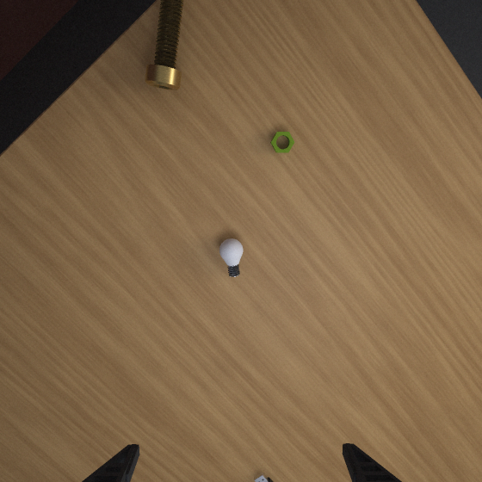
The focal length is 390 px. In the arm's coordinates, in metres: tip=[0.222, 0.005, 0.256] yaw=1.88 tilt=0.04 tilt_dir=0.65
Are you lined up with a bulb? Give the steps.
Bulb: pixel (231, 256)
Spot straight below the gripper: (236, 262)
Offset right in the image ≈ -0.005 m
Offset up in the image ≈ 0.008 m
Image right, in the arm's axes = (cos(yaw), sin(yaw)) = (cos(1.88), sin(1.88)) = (-0.304, 0.953)
Image up, in the arm's axes = (-sin(yaw), cos(yaw)) = (-0.953, -0.304)
Move = offset right × image right + offset up × image up = -0.005 × (-0.304, 0.953) + 0.008 × (-0.953, -0.304) = (-0.006, -0.007) m
New position = tip + move = (0.222, 0.005) + (-0.006, -0.007) = (0.216, -0.002) m
Length of the move = √((-0.006)² + (-0.007)²) = 0.009 m
Lined up (within 0.02 m)? 0.009 < 0.02, so yes
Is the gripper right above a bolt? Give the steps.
Bolt: pixel (166, 47)
Spot straight below the gripper: (236, 262)
Offset right in the image ≈ -0.060 m
Offset up in the image ≈ 0.194 m
Image right, in the arm's axes = (cos(yaw), sin(yaw)) = (cos(1.88), sin(1.88)) = (-0.304, 0.953)
Image up, in the arm's axes = (-sin(yaw), cos(yaw)) = (-0.953, -0.304)
Move = offset right × image right + offset up × image up = -0.060 × (-0.304, 0.953) + 0.194 × (-0.953, -0.304) = (-0.167, -0.116) m
New position = tip + move = (0.222, 0.005) + (-0.167, -0.116) = (0.055, -0.111) m
Length of the move = √((-0.167)² + (-0.116)²) = 0.203 m
Lined up (within 0.02 m)? 0.203 ≥ 0.02, so no
